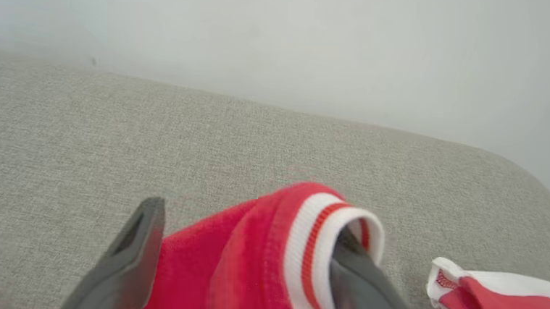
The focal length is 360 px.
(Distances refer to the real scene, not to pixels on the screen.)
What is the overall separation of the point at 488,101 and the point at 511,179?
20.0 cm

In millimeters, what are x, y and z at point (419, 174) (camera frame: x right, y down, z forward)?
(112, 16, 282)

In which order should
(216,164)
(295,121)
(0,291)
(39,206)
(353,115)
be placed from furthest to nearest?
(353,115), (295,121), (216,164), (39,206), (0,291)

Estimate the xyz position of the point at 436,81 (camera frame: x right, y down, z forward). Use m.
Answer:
(0.202, -0.091, 0.470)

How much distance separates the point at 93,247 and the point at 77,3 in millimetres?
362

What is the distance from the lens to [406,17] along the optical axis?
0.42m

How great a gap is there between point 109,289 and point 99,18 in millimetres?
439

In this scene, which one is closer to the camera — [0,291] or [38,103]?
[0,291]

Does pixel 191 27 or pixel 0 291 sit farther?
pixel 191 27

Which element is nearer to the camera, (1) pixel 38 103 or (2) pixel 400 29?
(1) pixel 38 103

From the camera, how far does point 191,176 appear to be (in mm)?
217

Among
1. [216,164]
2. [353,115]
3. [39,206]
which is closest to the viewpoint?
[39,206]

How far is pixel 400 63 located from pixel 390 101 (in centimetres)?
5.3

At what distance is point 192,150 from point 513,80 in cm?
43.0

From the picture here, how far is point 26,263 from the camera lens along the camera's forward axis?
0.15 metres

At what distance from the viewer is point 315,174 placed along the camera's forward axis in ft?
0.81

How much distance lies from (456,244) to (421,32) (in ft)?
0.94

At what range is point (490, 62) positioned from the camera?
17.86 inches

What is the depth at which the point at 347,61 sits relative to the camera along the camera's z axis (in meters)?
0.46

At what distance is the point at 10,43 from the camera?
0.44m

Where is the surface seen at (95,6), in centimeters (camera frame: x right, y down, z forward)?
(-21.1, -17.4, 41.5)

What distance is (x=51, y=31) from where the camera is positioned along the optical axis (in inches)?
17.01

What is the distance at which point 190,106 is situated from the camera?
278mm
